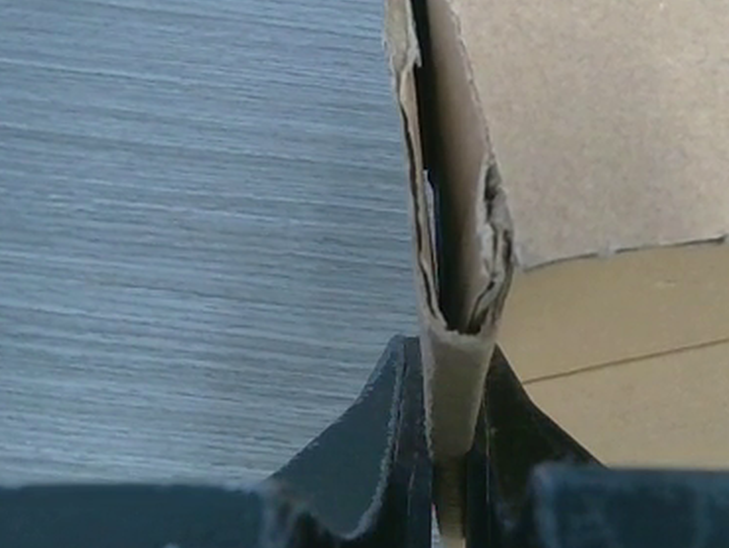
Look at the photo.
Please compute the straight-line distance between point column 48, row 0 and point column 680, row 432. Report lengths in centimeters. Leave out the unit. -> 26.6
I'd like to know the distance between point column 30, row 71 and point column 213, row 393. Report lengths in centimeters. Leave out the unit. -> 13.3
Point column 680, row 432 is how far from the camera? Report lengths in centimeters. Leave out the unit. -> 23.4
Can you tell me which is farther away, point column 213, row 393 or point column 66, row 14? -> point column 66, row 14
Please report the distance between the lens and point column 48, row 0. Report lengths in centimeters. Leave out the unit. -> 29.3
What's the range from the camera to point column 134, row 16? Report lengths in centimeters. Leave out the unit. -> 29.0
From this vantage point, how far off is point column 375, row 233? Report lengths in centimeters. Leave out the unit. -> 26.2
